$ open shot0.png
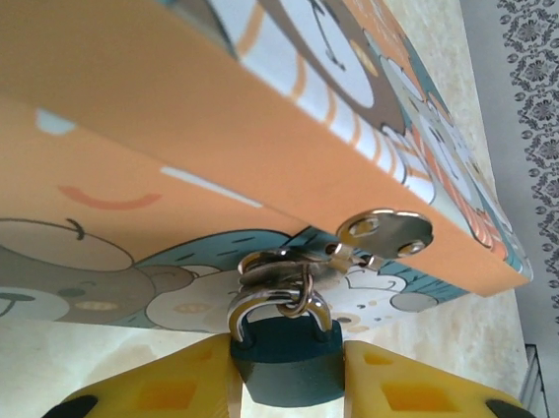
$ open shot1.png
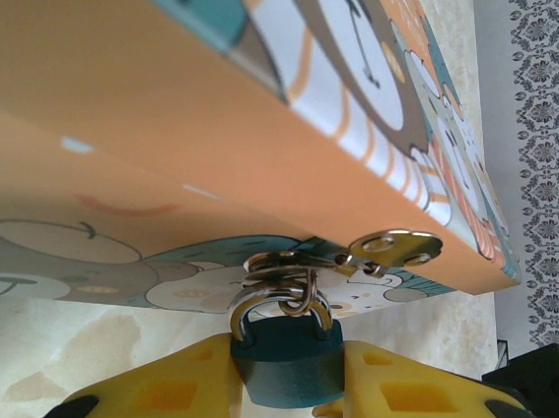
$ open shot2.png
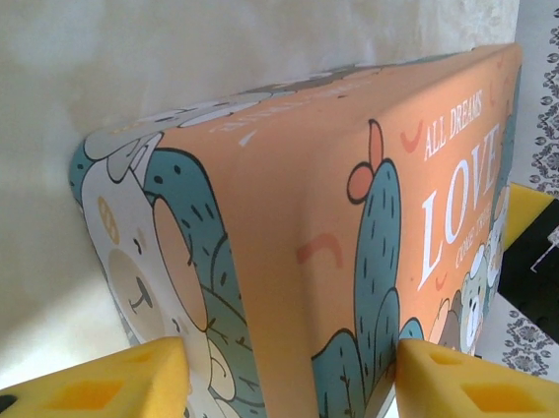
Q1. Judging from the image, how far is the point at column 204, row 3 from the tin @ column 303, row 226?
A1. About 4 in.

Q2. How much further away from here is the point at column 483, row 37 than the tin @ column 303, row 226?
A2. About 13 in.

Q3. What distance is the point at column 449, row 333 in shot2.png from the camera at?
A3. About 5 in.

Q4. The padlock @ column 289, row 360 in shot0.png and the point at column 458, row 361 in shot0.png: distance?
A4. About 14 in.

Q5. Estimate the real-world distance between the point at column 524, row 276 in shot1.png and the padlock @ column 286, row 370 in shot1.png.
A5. About 26 in.

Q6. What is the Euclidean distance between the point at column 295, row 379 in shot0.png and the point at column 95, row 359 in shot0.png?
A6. About 3 in.

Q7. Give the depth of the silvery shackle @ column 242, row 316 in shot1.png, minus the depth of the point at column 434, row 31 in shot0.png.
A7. -14 in.

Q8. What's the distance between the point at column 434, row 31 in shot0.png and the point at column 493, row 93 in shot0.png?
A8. About 9 in.

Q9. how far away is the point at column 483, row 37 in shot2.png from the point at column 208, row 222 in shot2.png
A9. About 17 in.

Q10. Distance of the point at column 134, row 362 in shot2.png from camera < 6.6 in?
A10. Yep.

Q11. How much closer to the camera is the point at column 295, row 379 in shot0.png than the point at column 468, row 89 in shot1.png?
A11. 17 in.

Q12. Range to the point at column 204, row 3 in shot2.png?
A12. About 5 in.

